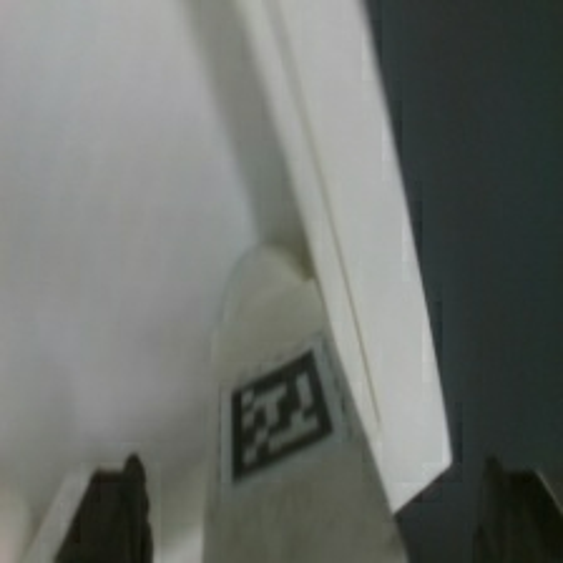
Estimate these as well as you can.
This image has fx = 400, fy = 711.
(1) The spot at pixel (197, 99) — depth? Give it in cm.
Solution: around 12.8 centimetres
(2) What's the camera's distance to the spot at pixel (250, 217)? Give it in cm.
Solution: around 13.7 centimetres
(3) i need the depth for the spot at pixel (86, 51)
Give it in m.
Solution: around 0.122 metres
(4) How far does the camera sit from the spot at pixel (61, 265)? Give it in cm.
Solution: around 13.4 centimetres
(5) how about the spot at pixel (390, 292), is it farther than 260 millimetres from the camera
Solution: nope
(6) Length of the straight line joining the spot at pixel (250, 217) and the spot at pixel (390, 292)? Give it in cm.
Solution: around 4.9 centimetres
